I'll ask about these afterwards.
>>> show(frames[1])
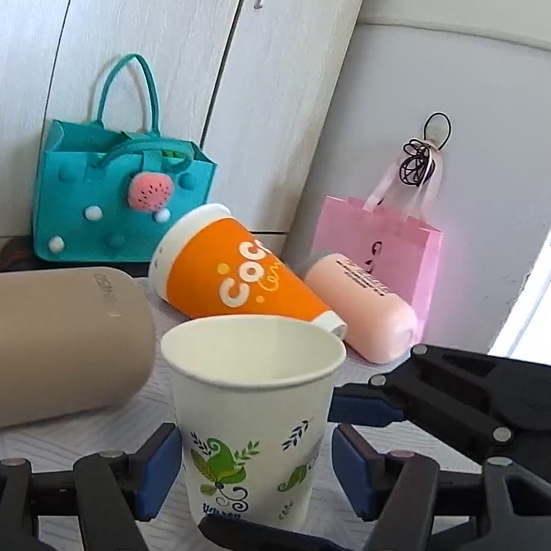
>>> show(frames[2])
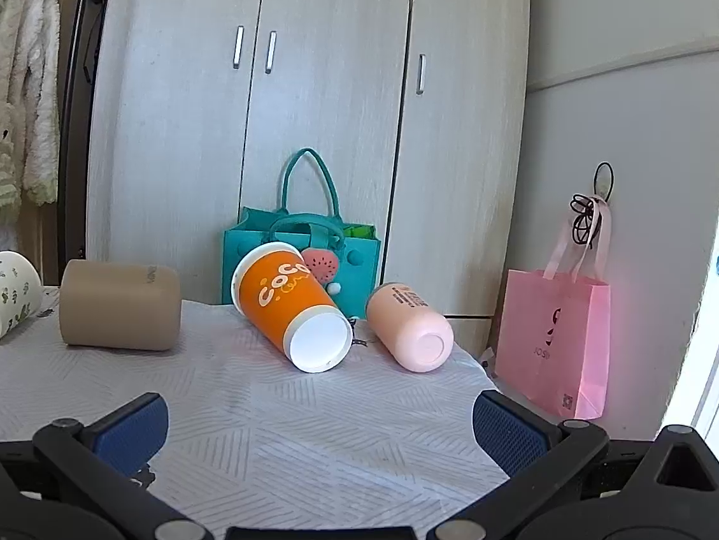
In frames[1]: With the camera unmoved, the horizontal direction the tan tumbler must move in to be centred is right.
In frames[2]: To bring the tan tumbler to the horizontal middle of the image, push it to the right.
